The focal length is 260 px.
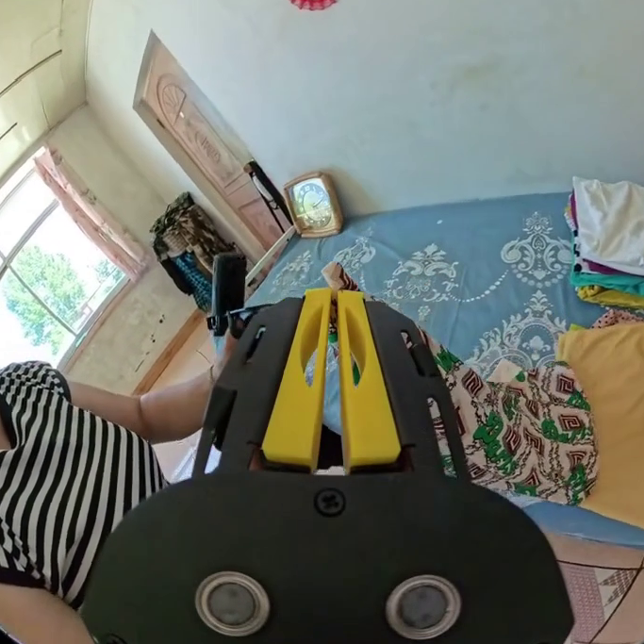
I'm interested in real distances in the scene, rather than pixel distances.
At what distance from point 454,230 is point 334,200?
0.76 m

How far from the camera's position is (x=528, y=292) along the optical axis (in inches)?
26.67

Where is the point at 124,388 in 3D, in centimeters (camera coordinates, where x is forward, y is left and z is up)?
(312.6, 280.5, -100.6)

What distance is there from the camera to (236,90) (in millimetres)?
1175

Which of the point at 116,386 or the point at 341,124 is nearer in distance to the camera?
the point at 341,124

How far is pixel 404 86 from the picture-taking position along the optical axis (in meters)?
0.78

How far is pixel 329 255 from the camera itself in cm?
148.0

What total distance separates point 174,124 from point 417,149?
2.24 metres

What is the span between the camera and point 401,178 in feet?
3.96

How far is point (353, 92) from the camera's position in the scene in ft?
3.01

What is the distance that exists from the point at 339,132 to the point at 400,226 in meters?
0.59

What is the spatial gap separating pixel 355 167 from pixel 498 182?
0.75m

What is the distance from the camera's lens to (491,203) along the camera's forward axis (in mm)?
977

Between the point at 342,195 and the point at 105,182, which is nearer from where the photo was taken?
the point at 342,195

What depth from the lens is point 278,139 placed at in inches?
54.65

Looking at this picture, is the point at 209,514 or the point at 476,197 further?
the point at 476,197

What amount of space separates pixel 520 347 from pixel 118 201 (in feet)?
13.80

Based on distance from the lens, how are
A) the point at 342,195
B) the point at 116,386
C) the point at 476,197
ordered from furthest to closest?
the point at 116,386
the point at 342,195
the point at 476,197

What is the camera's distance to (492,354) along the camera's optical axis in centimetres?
65.8

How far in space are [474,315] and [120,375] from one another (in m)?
4.16

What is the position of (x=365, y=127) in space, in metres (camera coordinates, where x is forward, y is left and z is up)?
(1.057, -0.210, 0.933)

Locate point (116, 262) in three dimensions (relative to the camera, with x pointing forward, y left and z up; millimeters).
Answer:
(2814, 2716, 723)

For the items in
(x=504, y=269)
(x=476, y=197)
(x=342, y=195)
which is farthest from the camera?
(x=342, y=195)
